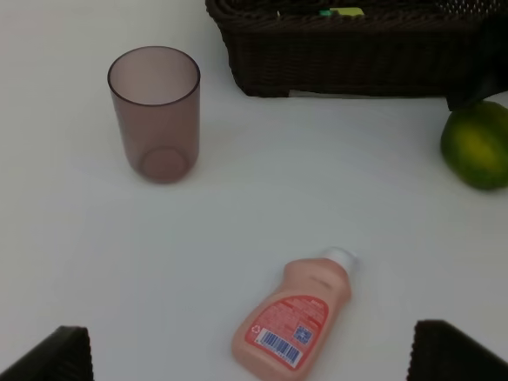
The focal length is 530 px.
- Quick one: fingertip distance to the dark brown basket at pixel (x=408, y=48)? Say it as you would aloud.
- Forty-two centimetres.
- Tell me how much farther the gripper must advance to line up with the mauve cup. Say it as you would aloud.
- Thirty-four centimetres.
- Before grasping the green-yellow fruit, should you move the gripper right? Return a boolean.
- True
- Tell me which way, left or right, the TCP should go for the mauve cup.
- Left.
